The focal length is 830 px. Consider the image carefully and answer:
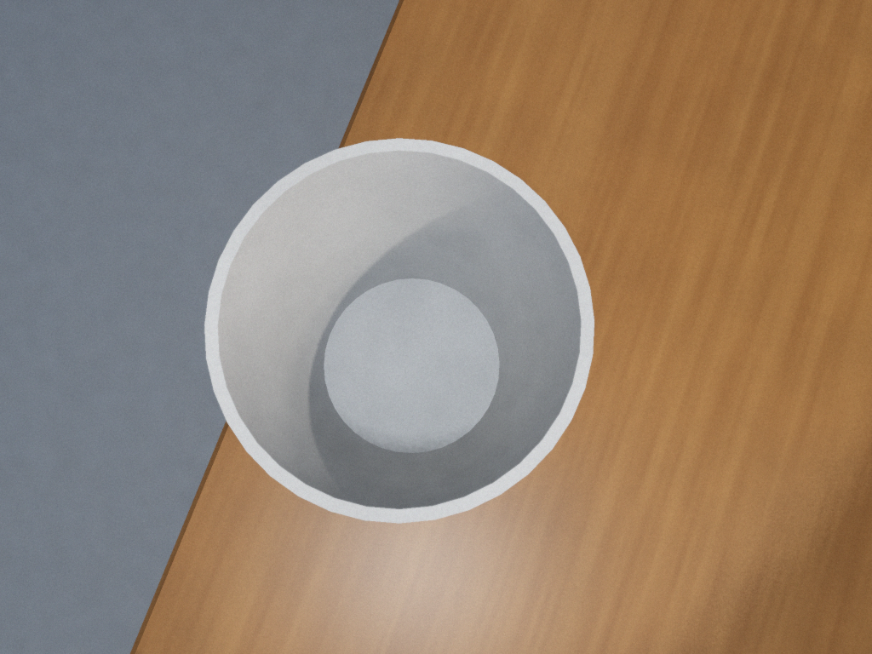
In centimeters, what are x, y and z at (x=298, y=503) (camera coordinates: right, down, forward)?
(-4.4, 5.6, 26.3)

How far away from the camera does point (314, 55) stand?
119.3 cm

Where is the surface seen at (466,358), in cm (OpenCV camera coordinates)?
(1.0, 1.0, 26.6)

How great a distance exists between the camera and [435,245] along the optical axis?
0.801 feet

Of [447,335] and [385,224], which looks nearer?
[385,224]

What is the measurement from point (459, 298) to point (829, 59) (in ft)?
0.505

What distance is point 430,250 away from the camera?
0.248 metres

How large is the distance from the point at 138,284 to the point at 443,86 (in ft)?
3.109

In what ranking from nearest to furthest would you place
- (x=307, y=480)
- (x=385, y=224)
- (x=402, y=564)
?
1. (x=307, y=480)
2. (x=385, y=224)
3. (x=402, y=564)

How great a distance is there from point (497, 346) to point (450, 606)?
0.083m

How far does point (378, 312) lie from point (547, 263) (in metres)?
0.081

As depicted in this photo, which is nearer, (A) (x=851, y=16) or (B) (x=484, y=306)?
(B) (x=484, y=306)

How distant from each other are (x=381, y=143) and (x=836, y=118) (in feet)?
0.574

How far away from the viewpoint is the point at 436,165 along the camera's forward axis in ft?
0.659

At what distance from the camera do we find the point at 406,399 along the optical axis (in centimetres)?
26.4

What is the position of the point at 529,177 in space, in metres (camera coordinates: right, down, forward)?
(0.032, -0.050, 0.280)

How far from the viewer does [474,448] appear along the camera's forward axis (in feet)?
0.761

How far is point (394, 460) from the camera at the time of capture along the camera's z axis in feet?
0.806

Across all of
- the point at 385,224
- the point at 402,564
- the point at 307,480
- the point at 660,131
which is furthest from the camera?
the point at 660,131

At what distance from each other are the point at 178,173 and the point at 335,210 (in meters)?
1.024

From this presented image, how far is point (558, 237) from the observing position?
7.58 inches

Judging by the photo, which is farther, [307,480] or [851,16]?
[851,16]

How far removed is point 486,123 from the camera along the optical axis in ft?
0.930
